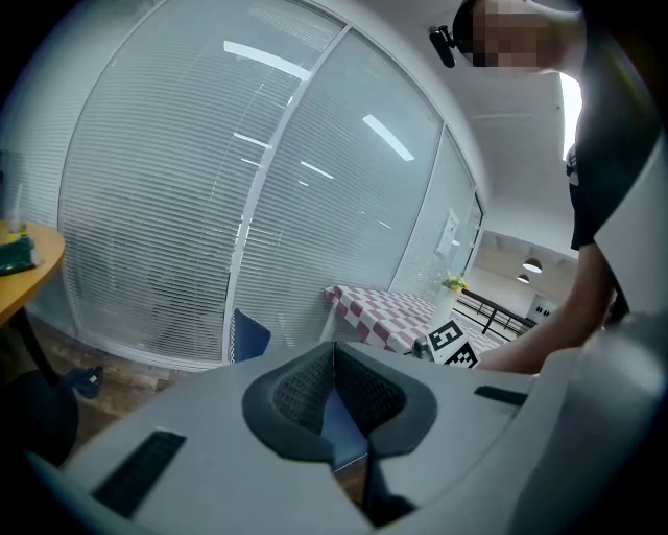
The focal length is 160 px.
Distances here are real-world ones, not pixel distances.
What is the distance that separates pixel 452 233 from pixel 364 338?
171.4cm

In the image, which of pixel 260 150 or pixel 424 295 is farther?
pixel 424 295

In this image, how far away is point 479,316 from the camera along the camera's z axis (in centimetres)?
262.1

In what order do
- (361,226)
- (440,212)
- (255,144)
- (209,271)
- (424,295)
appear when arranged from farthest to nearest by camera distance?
1. (424,295)
2. (440,212)
3. (361,226)
4. (209,271)
5. (255,144)

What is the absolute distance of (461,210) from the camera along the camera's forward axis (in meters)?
1.640

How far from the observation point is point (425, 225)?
1.297 metres

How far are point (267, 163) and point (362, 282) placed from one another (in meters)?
0.930

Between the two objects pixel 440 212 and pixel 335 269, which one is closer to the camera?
pixel 335 269

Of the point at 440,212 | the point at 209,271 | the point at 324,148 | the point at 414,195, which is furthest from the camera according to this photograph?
the point at 440,212

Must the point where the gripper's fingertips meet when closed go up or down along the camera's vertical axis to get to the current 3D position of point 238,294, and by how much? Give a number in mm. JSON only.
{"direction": "down", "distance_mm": 97}

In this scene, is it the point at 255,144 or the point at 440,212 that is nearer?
the point at 255,144

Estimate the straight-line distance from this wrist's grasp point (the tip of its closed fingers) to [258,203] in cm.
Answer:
72.8

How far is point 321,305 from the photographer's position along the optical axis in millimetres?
1011

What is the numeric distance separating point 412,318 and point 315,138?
1133 mm

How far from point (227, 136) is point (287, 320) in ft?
3.298

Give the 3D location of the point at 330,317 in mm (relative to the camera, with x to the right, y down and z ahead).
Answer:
(-40, 346, 1007)

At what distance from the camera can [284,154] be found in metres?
0.625

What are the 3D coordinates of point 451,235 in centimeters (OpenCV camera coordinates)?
(137.5, -34.9, 163.0)

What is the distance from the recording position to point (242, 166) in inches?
22.01

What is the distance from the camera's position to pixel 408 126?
2.927 feet

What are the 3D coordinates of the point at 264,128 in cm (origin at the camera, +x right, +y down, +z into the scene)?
(-32.2, -61.3, 53.8)

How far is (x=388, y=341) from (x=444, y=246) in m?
1.525

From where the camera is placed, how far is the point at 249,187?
0.602m

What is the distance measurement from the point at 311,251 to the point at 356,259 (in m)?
0.322

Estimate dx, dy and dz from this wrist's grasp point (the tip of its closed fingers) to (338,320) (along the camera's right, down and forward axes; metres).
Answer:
(0.007, 0.316, 0.902)

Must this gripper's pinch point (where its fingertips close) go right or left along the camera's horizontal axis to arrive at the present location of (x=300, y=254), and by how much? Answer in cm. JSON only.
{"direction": "left", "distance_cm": 20.2}

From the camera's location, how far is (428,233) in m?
1.360
